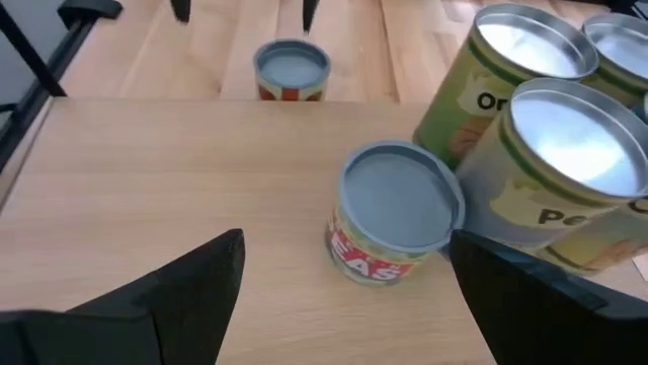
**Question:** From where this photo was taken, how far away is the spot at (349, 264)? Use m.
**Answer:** 0.179 metres.

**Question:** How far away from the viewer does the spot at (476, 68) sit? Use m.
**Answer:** 0.179 metres.

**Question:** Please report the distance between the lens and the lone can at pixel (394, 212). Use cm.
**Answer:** 16.2 centimetres.

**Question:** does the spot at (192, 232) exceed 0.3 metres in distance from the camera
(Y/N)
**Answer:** N.

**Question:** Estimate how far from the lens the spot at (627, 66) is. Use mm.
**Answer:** 175 millimetres.

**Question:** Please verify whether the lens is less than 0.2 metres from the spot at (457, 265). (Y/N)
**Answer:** Y.

